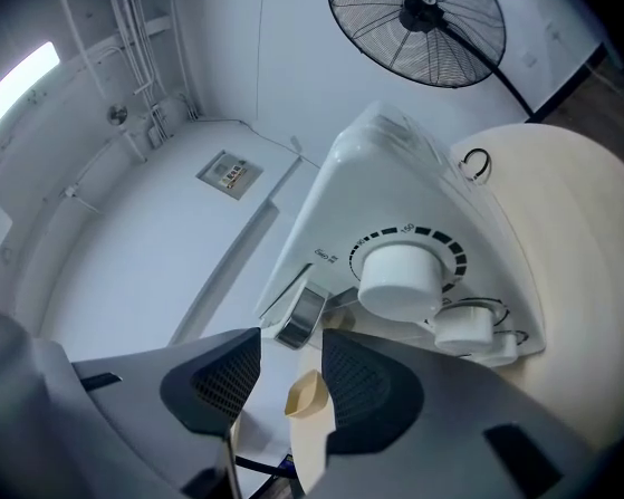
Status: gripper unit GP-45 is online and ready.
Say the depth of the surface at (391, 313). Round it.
3 in
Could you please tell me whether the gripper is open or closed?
Partly open
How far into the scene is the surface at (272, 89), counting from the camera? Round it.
46 in
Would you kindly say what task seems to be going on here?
The gripper seems to be reaching towards a white appliance with round knobs, perhaps to operate it.
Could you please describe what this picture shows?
A tilted wide-angle view shows a two-fingered gripper in front of a white appliance with dials on a pale round surface, with a black fan and white walls in the background.
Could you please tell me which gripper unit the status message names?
GP-45
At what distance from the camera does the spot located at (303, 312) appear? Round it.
5 in
